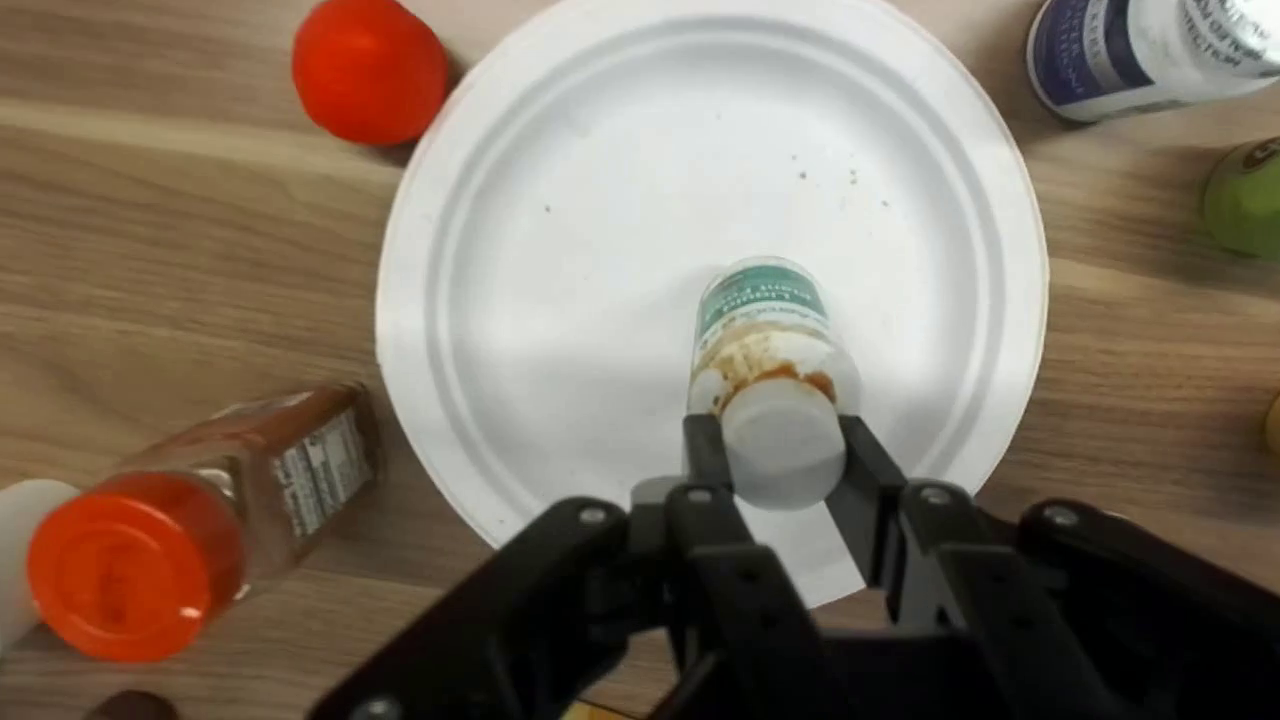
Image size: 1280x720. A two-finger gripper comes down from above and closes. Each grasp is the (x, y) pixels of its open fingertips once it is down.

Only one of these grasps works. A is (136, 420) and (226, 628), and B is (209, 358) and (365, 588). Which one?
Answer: A

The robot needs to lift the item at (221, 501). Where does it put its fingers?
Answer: [[51, 465], [344, 588]]

